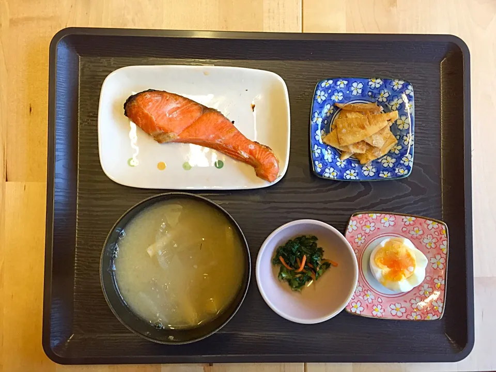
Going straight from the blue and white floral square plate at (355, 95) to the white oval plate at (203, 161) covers 16.0 cm.
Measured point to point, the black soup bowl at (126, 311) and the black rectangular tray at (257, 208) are 15.2 cm apart.
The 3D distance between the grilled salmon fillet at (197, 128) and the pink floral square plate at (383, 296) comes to 23.7 cm.
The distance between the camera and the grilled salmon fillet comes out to 52.3 cm.
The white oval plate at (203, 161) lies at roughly 53.0 cm from the camera.
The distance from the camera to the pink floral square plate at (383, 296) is 51.8 cm.
